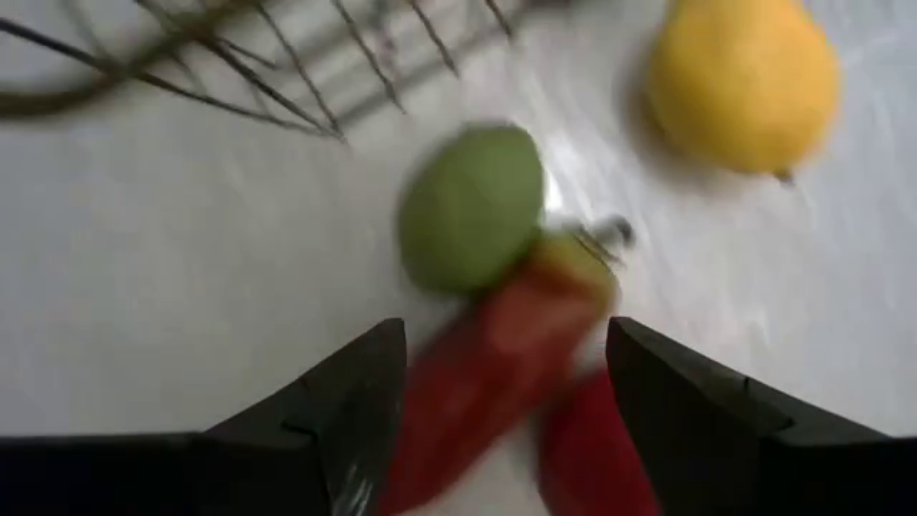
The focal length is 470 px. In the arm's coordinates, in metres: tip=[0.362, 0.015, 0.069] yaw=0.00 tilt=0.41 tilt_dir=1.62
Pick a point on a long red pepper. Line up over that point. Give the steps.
Long red pepper: pixel (493, 364)
Spot straight below the gripper: (502, 325)
Offset right in the image ≈ -0.003 m
Offset up in the image ≈ -0.012 m
Image right, in the arm's axes = (cos(yaw), sin(yaw)) = (cos(0.00), sin(0.00)) = (1.000, 0.000)
Image up, in the arm's axes = (-sin(yaw), cos(yaw)) = (0.000, 1.000)
Move = offset right * image right + offset up * image up = -0.003 * (1.000, 0.000) + (-0.012) * (0.000, 1.000) = (-0.003, -0.012) m
New position = tip + move = (0.362, 0.015) + (-0.003, -0.012) = (0.359, 0.003) m
Distance to move = sqrt((-0.003)^2 + (-0.012)^2) = 0.012 m
Lined up before moving (within 0.02 m)? 0.012 < 0.02, so yes
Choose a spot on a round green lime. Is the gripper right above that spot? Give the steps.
Round green lime: pixel (470, 211)
Spot straight below the gripper: (502, 325)
Offset right in the image ≈ -0.010 m
Offset up in the image ≈ 0.034 m
Image right, in the arm's axes = (cos(yaw), sin(yaw)) = (cos(0.00), sin(0.00)) = (1.000, 0.000)
Image up, in the arm's axes = (-sin(yaw), cos(yaw)) = (0.000, 1.000)
Move = offset right * image right + offset up * image up = -0.010 * (1.000, 0.000) + 0.034 * (0.000, 1.000) = (-0.010, 0.034) m
New position = tip + move = (0.362, 0.015) + (-0.010, 0.034) = (0.352, 0.049) m
Distance to move = sqrt((-0.010)^2 + 0.034^2) = 0.035 m
Lined up (within 0.02 m)? 0.035 >= 0.02, so no
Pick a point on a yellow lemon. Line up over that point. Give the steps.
Yellow lemon: pixel (742, 79)
Spot straight below the gripper: (502, 325)
Offset right in the image ≈ 0.072 m
Offset up in the image ≈ 0.075 m
Image right, in the arm's axes = (cos(yaw), sin(yaw)) = (cos(0.00), sin(0.00)) = (1.000, 0.000)
Image up, in the arm's axes = (-sin(yaw), cos(yaw)) = (0.000, 1.000)
Move = offset right * image right + offset up * image up = 0.072 * (1.000, 0.000) + 0.075 * (0.000, 1.000) = (0.072, 0.075) m
New position = tip + move = (0.362, 0.015) + (0.072, 0.075) = (0.434, 0.090) m
Distance to move = sqrt(0.072^2 + 0.075^2) = 0.104 m
Lined up before moving (within 0.02 m)? 0.104 >= 0.02, so no
